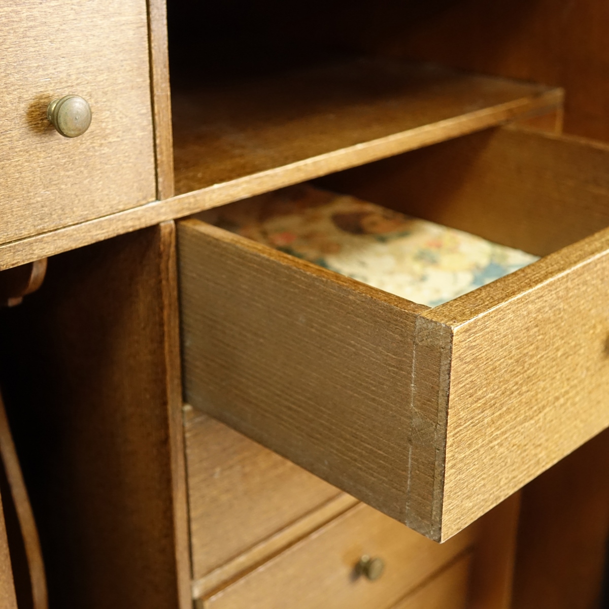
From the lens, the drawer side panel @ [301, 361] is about 50.9 centimetres away.
